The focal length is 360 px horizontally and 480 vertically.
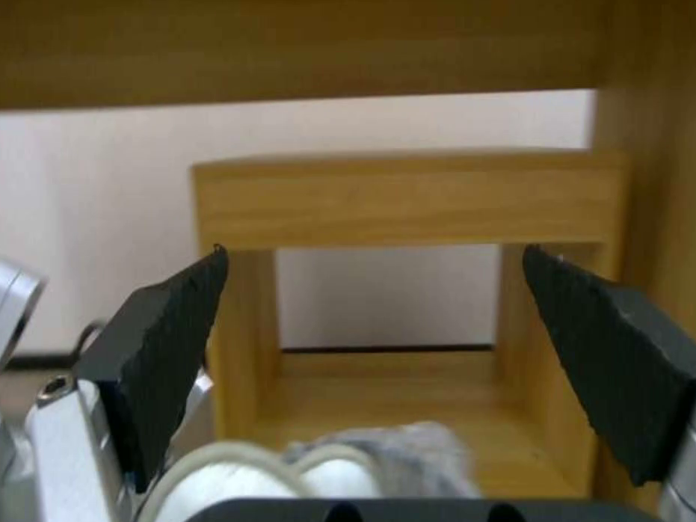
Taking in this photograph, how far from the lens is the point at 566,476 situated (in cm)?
55.3

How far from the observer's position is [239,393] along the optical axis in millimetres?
563

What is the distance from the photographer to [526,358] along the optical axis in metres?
0.665

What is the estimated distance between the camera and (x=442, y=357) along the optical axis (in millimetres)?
796

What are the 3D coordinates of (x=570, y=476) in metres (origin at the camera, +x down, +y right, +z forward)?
(0.246, 0.340, 0.548)

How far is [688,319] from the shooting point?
42.3cm

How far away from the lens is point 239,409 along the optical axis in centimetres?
56.4

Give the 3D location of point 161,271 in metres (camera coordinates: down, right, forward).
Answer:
(0.022, -0.493, 0.960)

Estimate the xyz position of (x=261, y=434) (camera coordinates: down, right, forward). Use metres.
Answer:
(0.220, -0.146, 0.611)

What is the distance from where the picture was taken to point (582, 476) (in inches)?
20.65

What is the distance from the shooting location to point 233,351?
53.6 cm
